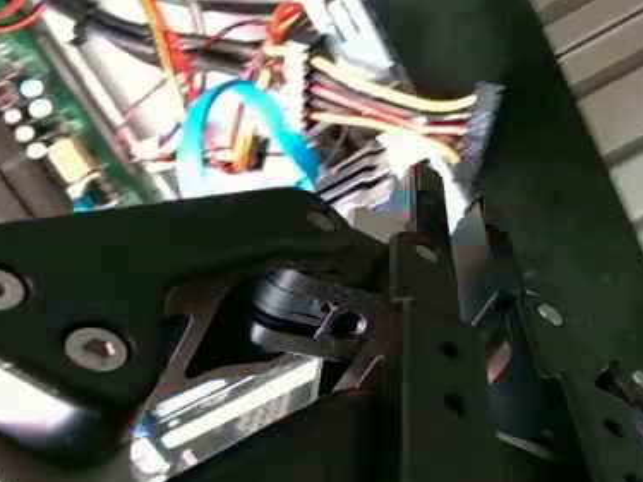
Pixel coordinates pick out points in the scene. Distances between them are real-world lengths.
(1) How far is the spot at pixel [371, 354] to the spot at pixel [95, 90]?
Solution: About 29.2 cm apart.
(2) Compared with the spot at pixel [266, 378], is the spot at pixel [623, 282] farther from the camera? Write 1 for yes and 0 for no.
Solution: 0
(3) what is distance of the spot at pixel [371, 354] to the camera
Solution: 10.1 cm or so.
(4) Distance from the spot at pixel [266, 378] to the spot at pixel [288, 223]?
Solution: Close to 12.5 cm.
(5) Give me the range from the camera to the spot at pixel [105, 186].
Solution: Close to 35.2 cm.
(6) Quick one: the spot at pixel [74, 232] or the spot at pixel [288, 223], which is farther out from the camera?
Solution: The spot at pixel [288, 223], I'd say.
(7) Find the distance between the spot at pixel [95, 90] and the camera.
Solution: About 35.2 cm.
